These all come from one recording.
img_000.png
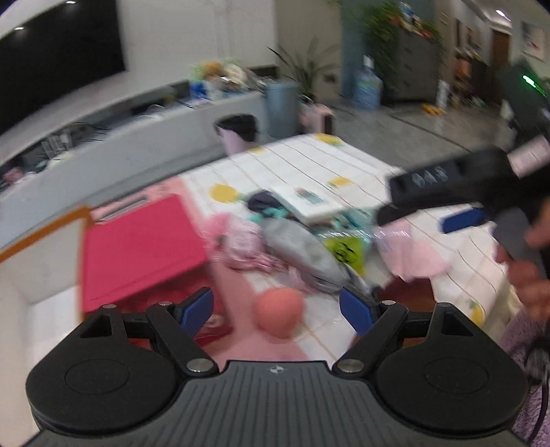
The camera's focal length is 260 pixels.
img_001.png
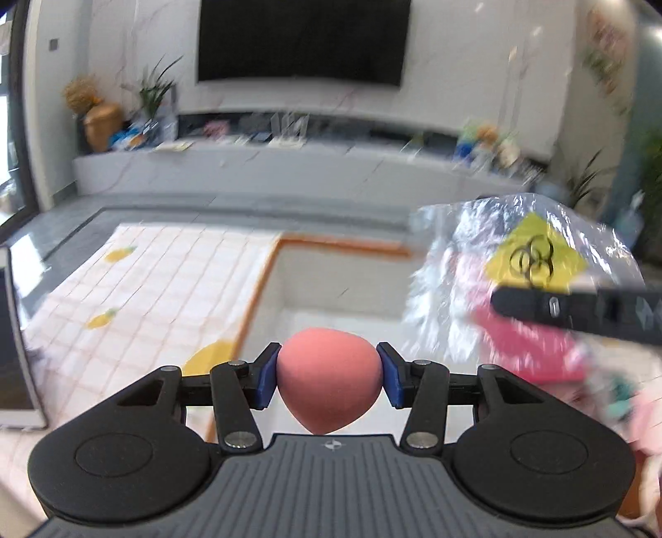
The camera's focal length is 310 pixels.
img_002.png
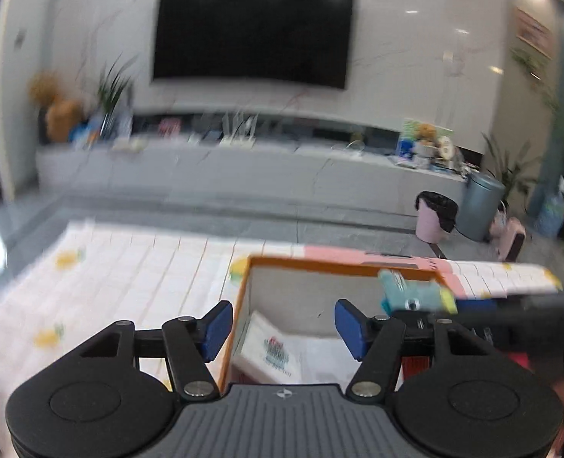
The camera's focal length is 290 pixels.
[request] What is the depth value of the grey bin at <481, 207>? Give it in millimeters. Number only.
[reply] 1398
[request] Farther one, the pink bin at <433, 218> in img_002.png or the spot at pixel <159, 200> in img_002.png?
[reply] spot at pixel <159, 200> in img_002.png
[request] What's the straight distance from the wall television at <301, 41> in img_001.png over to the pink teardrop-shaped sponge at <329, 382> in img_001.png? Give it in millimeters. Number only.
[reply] 1747
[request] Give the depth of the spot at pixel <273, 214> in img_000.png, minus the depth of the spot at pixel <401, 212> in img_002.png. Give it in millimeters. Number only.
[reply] -1300
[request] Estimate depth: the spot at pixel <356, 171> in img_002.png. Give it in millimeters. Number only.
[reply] 1560
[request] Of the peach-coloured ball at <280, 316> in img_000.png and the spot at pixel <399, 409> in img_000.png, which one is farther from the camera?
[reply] peach-coloured ball at <280, 316> in img_000.png
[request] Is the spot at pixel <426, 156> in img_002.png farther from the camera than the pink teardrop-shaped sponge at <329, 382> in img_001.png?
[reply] yes
